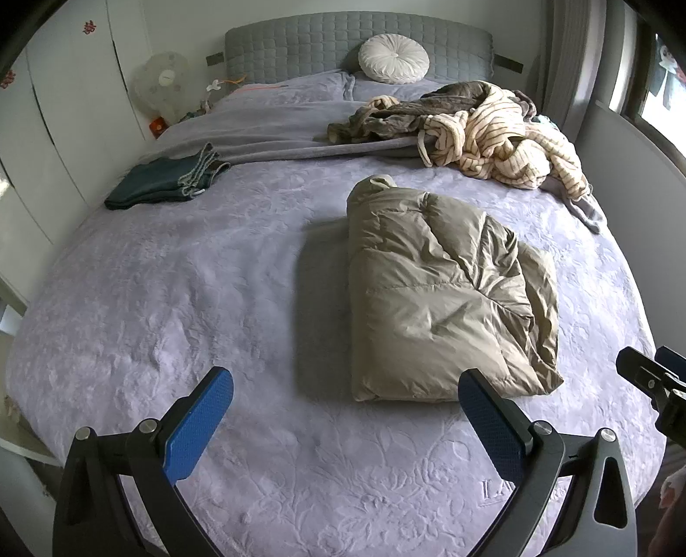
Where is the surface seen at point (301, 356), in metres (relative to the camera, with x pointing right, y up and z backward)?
(-0.060, -0.112, -0.370)

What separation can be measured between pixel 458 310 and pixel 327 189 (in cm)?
45.5

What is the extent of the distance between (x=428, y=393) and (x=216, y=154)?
84.0 centimetres

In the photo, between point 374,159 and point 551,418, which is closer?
point 551,418

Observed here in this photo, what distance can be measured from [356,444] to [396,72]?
62.95 inches

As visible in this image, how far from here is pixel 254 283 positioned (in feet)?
1.492

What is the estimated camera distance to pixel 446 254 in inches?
13.05

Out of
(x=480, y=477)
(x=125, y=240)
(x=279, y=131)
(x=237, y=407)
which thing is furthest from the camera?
(x=279, y=131)

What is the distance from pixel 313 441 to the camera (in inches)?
11.47

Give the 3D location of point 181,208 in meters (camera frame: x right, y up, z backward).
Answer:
(-0.432, 0.192, -0.615)

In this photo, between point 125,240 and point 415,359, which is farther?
point 125,240

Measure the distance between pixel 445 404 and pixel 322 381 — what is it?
0.552 ft

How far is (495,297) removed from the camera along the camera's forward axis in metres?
0.294

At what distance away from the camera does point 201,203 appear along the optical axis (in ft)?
2.051

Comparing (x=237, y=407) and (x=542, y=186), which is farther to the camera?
(x=542, y=186)

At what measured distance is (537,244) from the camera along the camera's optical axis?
1.620 ft

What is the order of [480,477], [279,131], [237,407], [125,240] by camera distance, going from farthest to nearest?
1. [279,131]
2. [125,240]
3. [237,407]
4. [480,477]

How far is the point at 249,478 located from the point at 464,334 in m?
0.316

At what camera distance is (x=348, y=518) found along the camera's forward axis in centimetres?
22.3

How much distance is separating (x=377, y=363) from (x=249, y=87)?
5.739 feet

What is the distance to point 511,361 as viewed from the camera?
0.822 ft

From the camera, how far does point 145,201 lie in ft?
2.113

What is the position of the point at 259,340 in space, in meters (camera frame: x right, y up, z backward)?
(-0.129, -0.096, -0.396)
